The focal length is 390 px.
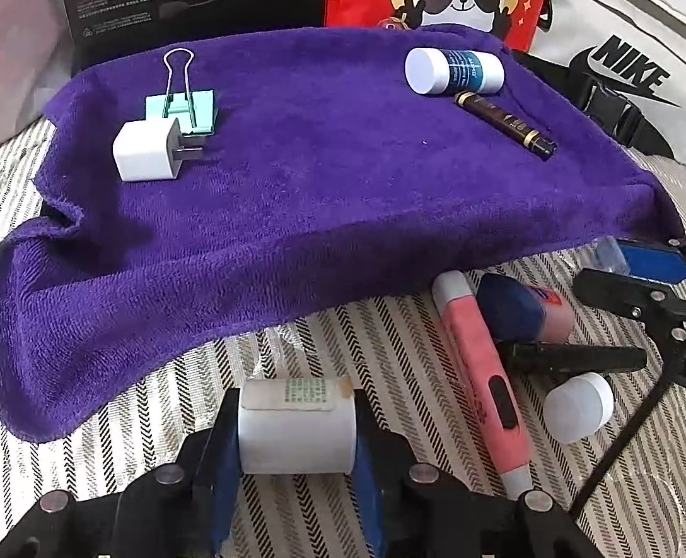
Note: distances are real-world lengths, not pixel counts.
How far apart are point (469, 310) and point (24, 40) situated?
12.86 inches

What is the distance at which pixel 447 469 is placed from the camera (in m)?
0.115

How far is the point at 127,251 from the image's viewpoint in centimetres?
14.6

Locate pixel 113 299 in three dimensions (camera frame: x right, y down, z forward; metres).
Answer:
(-0.067, 0.005, 0.099)

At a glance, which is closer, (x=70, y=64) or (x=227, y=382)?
(x=227, y=382)

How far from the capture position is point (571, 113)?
232 millimetres

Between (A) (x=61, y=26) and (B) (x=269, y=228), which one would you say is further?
(A) (x=61, y=26)

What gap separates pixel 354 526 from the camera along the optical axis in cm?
10.2

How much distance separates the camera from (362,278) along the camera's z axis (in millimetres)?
135

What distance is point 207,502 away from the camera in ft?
0.206

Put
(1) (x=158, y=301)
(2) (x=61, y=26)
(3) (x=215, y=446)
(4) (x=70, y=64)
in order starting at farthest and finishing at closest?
(4) (x=70, y=64) → (2) (x=61, y=26) → (1) (x=158, y=301) → (3) (x=215, y=446)

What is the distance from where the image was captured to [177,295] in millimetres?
108

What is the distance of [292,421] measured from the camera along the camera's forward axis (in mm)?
95

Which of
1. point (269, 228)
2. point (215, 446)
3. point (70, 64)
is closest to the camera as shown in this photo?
point (215, 446)

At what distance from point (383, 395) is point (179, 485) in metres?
0.080

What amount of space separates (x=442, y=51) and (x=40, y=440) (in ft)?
1.038

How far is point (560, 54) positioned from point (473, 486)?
1.412 feet

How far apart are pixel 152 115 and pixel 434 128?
0.171m

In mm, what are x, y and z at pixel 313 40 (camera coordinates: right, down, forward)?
(-16, -176, 245)

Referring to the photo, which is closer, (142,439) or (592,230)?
(142,439)

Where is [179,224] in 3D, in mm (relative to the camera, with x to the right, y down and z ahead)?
(-71, -25, 159)

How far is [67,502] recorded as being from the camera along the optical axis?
0.053m

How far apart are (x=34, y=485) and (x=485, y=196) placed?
0.794ft
